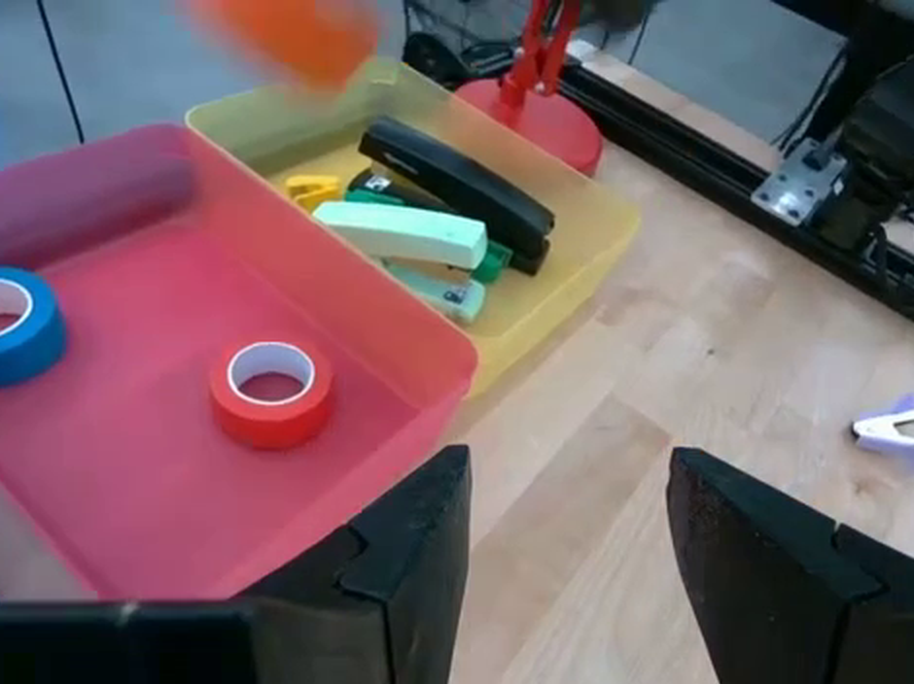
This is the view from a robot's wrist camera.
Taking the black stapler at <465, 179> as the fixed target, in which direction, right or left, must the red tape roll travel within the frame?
Right
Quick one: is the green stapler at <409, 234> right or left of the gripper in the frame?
Left
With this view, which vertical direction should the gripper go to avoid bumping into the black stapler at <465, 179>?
Down
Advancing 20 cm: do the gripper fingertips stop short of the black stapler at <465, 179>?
Yes
